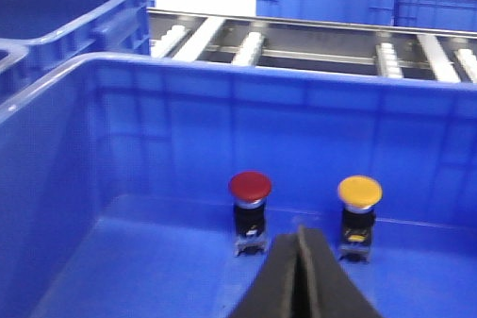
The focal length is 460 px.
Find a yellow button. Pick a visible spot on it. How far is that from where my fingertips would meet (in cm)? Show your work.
Where the fingertips would meet: at (301, 267), depth ≈ 11.7 cm
Yellow button: at (360, 191), depth ≈ 41.1 cm
Forward = object depth - fingertip depth = 41.1 - 11.7 = 29.4 cm
Right of the fingertips ≈ 6.0 cm
Down from the fingertips ≈ 1.3 cm
Straight-line distance = √(forward² + right² + down²) = √(29.4² + 6.0² + 1.3²) = 30.0 cm
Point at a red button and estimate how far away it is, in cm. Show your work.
Position in the image: (249, 186)
Opposite edges: (229, 186), (271, 186)
Span in pixels = 271 - 229 = 42 px
True span ≈ 3.7 cm
Distance = focal length × true span / span in pixels = 460 × 3.7 / 42 = 40.5 cm
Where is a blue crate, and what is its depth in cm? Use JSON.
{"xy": [117, 153], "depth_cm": 48.1}
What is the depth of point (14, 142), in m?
0.334
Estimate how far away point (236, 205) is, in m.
0.417
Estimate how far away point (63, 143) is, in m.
0.400
